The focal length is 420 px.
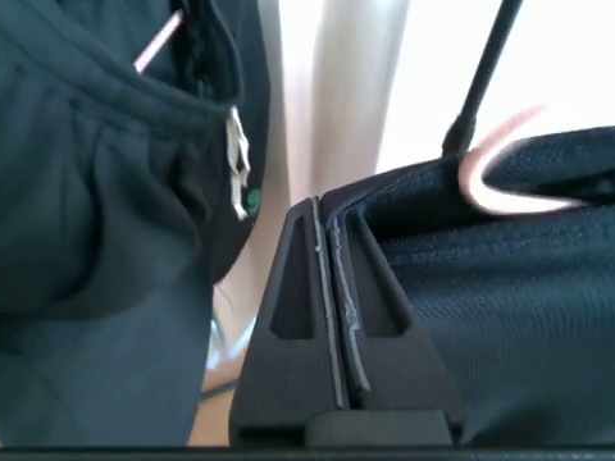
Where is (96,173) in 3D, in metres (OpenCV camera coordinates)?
(-0.121, -0.033, 0.234)

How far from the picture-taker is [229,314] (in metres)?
1.10

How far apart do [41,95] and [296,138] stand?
0.53m

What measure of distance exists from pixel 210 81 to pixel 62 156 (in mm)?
157

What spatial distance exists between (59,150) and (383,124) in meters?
0.65

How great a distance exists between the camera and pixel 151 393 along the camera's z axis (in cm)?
40.5

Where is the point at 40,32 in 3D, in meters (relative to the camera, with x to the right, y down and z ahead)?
(-0.126, -0.094, 0.190)

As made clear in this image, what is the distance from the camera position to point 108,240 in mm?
233

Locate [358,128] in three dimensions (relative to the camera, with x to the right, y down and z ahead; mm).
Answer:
(91, -185, 762)

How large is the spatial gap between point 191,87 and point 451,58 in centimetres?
51.6

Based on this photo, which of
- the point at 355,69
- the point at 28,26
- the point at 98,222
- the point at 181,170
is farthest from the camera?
the point at 355,69

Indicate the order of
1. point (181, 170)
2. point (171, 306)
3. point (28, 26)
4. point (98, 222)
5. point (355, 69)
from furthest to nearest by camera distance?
1. point (355, 69)
2. point (171, 306)
3. point (181, 170)
4. point (98, 222)
5. point (28, 26)

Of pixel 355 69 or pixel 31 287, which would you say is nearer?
pixel 31 287

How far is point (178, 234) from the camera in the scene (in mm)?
297

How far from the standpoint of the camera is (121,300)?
257mm

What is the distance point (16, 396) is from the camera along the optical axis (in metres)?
0.25

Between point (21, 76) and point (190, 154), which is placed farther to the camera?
point (190, 154)

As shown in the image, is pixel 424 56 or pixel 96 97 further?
pixel 424 56

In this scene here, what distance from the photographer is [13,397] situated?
248mm

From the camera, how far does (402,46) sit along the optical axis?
2.201 ft

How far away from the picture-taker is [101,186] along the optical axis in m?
0.23

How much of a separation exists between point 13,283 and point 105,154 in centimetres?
8.6

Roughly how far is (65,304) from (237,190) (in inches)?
9.45
